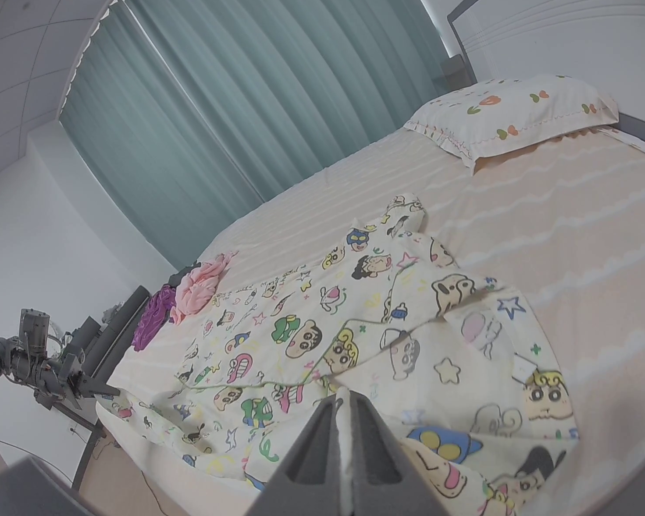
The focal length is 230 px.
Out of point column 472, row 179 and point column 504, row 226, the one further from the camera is point column 472, row 179.
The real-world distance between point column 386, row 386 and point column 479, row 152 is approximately 41.2 centimetres.
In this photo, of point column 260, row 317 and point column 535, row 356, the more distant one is point column 260, row 317.
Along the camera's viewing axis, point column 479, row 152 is 33.6 centimetres out.
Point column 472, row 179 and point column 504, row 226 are 16.1 centimetres apart.
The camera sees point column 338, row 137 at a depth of 145.7 centimetres.
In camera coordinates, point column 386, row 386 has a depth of 17.5 centimetres.
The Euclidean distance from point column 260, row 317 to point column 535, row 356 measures 38.0 centimetres.
